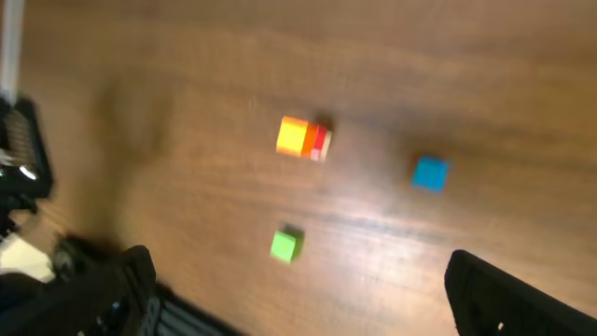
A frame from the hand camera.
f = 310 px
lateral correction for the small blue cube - 11.8 cm to the right.
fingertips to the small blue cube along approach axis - 17.4 cm.
